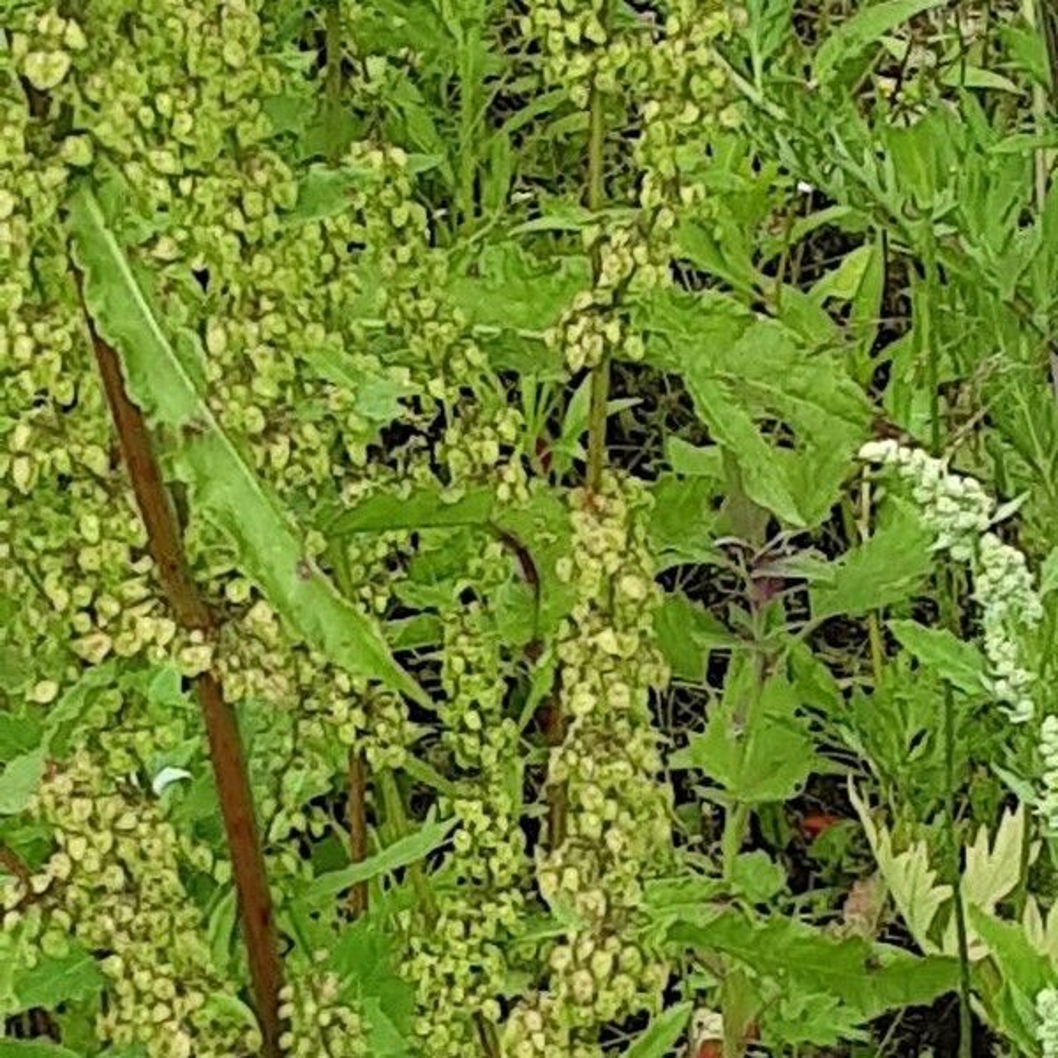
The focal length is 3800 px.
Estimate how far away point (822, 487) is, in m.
0.81
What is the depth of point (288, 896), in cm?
69.0
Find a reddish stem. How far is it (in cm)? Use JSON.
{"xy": [205, 695], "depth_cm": 63.9}
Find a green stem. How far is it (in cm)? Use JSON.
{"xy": [958, 870], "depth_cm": 76.9}
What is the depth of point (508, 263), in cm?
68.4
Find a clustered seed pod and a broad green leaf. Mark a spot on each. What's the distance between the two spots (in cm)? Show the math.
Clustered seed pod: pixel (605, 782), depth ≈ 67.2 cm
Broad green leaf: pixel (221, 462), depth ≈ 58.1 cm
Offset in the image plane ≈ 8.2 cm
Depth offset = 67.2 - 58.1 = 9.1 cm
Distance = √(offset in the image plane² + depth offset²) = √(8.2² + 9.1²) = 12.2 cm
